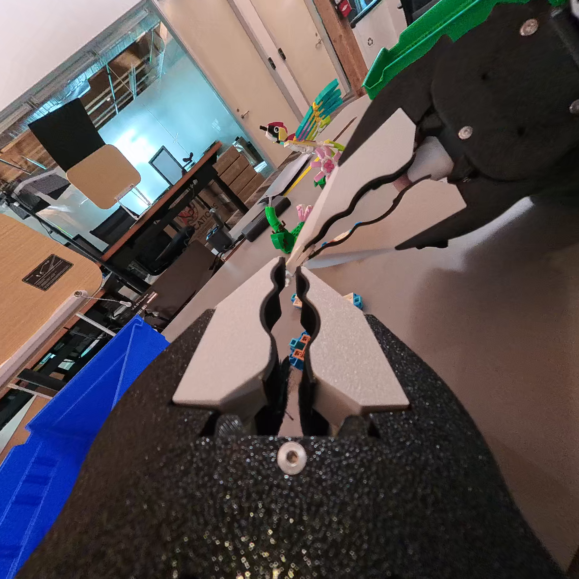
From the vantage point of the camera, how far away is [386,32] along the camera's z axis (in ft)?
10.809

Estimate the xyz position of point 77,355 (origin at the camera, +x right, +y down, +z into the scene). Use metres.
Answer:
(-1.806, 0.563, 2.074)

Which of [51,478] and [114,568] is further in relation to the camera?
[51,478]

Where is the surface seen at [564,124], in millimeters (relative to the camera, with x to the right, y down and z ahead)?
(124, -74, 109)

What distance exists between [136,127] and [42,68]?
35.40 inches

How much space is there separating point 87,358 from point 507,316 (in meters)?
2.651

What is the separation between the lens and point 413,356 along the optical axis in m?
0.078

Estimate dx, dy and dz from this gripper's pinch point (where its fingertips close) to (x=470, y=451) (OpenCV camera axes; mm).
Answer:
(40, 52, -98)

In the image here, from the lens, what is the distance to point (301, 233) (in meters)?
0.165

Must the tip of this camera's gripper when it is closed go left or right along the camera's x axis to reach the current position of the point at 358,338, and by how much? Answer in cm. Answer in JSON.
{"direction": "right", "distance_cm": 2.3}

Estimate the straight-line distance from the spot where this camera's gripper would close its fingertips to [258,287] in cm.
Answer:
4.7

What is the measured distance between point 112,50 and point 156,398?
4577 millimetres

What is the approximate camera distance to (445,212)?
13.3 cm

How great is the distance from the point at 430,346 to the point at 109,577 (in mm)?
191

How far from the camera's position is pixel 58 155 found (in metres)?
1.198

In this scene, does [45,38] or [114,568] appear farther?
[45,38]

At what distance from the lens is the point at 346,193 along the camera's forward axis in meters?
0.145

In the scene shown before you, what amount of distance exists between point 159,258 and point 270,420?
249.5cm

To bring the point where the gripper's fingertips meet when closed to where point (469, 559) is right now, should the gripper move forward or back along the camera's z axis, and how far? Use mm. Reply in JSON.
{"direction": "back", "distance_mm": 114}

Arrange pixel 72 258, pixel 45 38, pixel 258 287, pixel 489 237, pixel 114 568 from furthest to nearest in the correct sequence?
1. pixel 45 38
2. pixel 72 258
3. pixel 489 237
4. pixel 258 287
5. pixel 114 568

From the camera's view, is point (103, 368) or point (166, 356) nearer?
point (166, 356)

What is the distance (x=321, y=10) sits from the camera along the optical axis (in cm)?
270.5

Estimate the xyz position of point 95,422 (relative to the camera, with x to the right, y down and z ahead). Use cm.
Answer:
(-29.0, 19.8, 36.3)

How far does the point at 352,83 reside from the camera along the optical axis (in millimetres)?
3143

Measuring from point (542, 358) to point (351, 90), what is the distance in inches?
228.19

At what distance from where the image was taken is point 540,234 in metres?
0.178

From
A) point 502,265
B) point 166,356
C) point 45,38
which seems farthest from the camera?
point 45,38
